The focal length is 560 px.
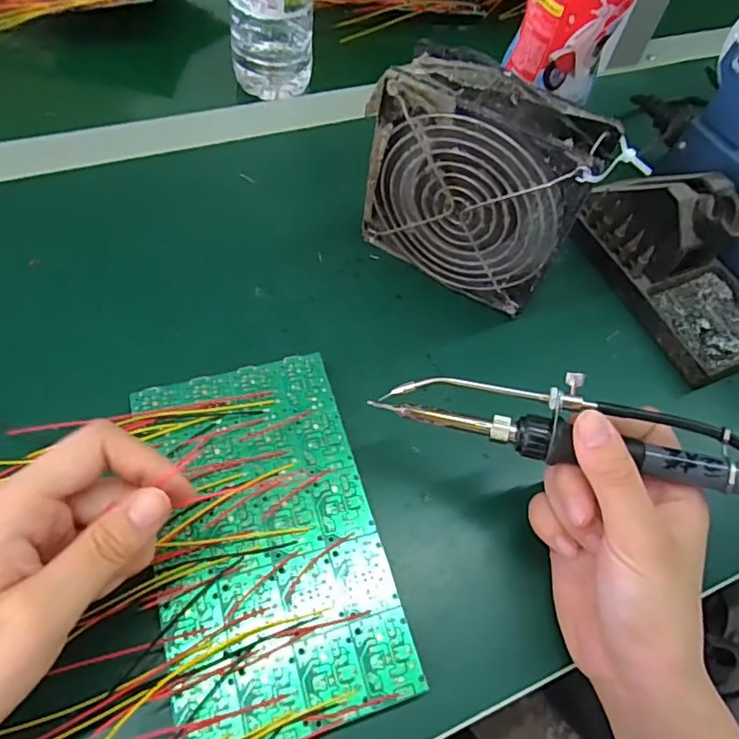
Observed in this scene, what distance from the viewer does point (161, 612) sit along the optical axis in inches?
9.55

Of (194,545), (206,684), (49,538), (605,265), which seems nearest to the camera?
(49,538)

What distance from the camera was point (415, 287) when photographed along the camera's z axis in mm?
368

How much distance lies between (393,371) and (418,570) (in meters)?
0.114

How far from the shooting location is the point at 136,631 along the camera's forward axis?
23.9 cm

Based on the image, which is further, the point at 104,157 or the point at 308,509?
the point at 104,157

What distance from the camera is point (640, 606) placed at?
8.64 inches

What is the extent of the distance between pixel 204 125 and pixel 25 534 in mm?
332

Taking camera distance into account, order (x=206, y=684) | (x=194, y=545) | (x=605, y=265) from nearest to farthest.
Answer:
(x=206, y=684), (x=194, y=545), (x=605, y=265)

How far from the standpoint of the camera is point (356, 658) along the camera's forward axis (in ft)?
0.795

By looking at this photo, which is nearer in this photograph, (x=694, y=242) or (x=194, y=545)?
(x=194, y=545)

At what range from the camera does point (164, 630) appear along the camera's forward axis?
24.0 centimetres

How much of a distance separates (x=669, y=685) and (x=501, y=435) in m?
0.115

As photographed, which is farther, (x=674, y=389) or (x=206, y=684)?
(x=674, y=389)

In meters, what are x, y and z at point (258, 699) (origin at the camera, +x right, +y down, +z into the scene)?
(-0.046, 0.136, 0.231)

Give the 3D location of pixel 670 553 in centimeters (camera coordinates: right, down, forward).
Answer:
(12.0, 7.3, 22.2)

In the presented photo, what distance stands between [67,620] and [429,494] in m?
0.174

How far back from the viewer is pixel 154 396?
0.963ft

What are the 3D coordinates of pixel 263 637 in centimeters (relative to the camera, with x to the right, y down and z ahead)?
(-4.6, 11.6, 24.3)

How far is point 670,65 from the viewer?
53.6 centimetres

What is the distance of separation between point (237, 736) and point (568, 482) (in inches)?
6.80

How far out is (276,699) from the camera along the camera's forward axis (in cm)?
23.1

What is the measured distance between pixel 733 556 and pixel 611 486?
0.140 m
